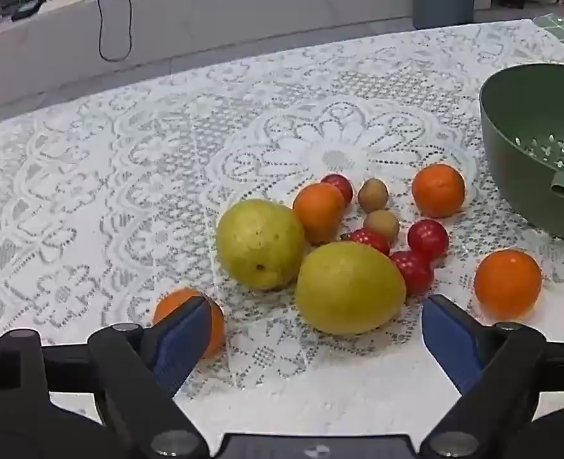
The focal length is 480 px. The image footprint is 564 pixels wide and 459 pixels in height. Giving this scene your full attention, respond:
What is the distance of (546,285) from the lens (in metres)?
0.311

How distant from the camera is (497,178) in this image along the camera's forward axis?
0.347m

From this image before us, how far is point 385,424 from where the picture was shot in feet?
0.853

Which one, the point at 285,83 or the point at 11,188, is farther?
the point at 285,83

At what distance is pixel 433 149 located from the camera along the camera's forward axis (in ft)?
1.457

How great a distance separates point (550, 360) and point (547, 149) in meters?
0.408

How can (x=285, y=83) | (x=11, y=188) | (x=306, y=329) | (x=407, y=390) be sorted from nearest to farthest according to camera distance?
(x=407, y=390) < (x=306, y=329) < (x=11, y=188) < (x=285, y=83)

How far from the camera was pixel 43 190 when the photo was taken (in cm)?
47.5

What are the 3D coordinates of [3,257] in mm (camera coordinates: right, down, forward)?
(-267, 31, 401)

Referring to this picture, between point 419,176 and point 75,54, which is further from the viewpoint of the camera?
point 75,54

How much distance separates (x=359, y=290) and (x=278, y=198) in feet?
0.543

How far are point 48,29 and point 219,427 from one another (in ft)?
5.747

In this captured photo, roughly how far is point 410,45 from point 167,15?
4.197 feet

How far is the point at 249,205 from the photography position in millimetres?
327

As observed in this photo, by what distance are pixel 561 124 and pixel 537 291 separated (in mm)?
227

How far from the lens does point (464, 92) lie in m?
0.519

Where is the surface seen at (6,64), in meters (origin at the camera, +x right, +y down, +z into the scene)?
(-1.103, -0.623, 1.577)

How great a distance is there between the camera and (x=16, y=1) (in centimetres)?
163.3

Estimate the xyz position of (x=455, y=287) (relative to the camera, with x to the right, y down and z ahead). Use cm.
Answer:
(12.3, 4.3, 32.5)

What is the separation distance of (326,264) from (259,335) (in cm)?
7.5

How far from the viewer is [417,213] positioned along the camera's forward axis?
0.384m

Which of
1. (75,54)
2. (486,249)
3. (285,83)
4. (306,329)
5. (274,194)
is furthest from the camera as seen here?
(75,54)
